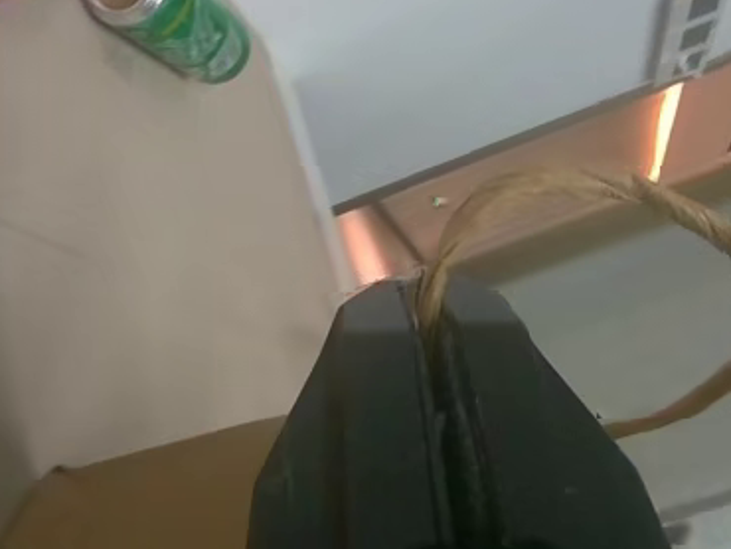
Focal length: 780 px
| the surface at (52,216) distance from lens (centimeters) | 32.3 |
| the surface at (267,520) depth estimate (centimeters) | 6.2 |
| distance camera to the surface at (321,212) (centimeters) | 84.9 |
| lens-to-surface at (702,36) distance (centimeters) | 114.3 |
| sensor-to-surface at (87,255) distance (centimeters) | 34.0 |
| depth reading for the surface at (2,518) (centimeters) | 23.6 |
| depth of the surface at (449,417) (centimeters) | 6.9 |
